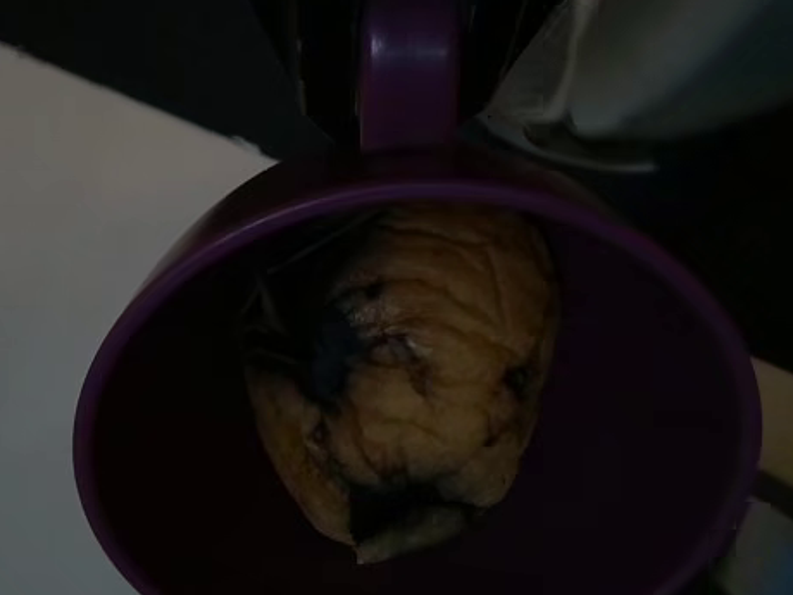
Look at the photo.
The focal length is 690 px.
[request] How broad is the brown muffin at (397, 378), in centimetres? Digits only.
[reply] 5.6
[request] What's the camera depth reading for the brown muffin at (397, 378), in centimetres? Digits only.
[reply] 10.2
